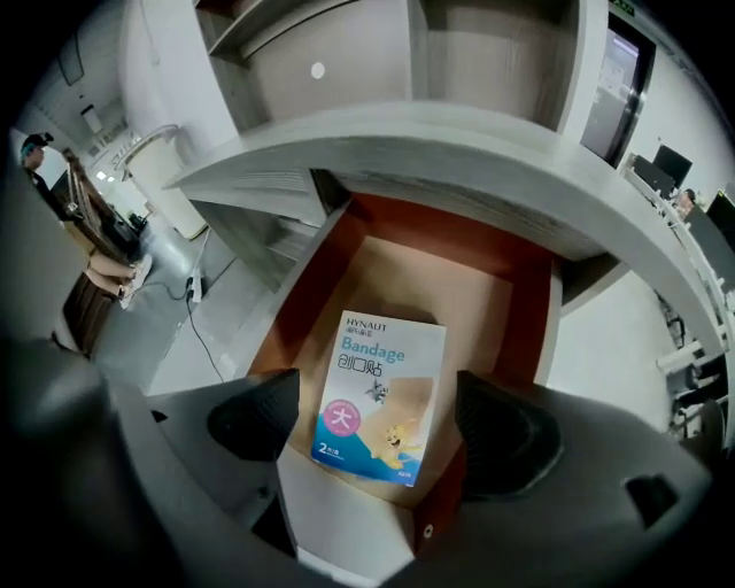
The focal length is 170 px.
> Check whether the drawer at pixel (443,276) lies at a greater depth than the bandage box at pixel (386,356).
yes
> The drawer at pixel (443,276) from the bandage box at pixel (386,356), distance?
9.0 centimeters
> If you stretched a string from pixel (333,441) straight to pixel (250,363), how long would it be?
9.0 centimeters
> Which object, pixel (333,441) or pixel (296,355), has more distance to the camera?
pixel (296,355)
